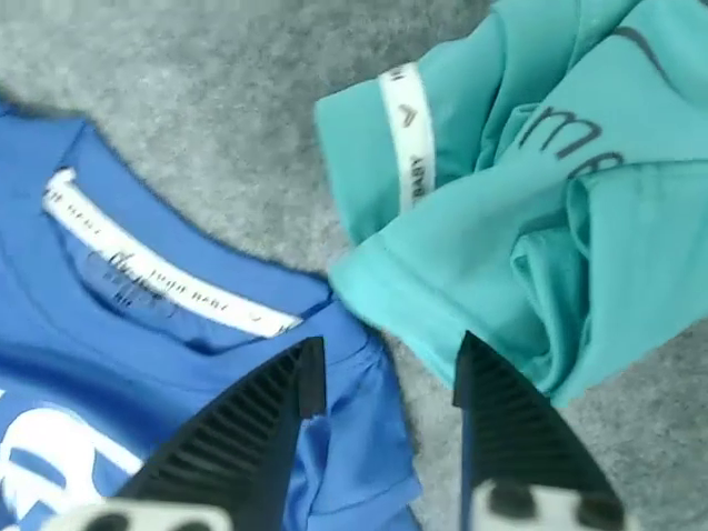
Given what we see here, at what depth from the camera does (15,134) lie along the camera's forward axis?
0.493ft

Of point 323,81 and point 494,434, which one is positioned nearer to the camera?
point 494,434

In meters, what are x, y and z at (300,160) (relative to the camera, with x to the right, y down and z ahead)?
(-0.017, -0.034, 0.160)

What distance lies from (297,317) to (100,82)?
3.75 inches

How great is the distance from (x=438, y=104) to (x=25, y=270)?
0.144 metres

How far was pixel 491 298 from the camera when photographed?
0.456ft

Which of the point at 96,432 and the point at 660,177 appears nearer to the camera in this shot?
the point at 660,177

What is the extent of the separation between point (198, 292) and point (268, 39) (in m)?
0.085

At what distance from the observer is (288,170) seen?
0.161m

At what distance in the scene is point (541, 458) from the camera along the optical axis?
84mm

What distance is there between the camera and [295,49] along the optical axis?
0.483 ft

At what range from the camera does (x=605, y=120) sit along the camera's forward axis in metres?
0.122

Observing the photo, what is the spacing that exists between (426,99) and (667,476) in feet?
0.661

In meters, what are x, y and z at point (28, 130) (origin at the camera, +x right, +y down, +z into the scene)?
(-0.098, -0.040, 0.150)

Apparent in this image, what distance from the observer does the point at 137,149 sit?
0.157 metres

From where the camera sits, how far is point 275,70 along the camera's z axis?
0.490 ft

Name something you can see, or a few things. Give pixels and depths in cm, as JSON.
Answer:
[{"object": "blue shirt", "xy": [66, 378], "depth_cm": 17.9}]

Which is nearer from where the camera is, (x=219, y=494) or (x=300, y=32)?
(x=219, y=494)
